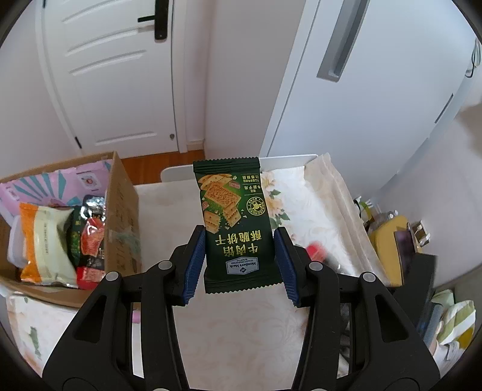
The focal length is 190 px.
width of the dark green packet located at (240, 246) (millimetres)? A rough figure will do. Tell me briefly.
It measures about 42 millimeters.
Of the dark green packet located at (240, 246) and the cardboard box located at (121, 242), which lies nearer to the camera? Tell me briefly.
Should be the dark green packet.
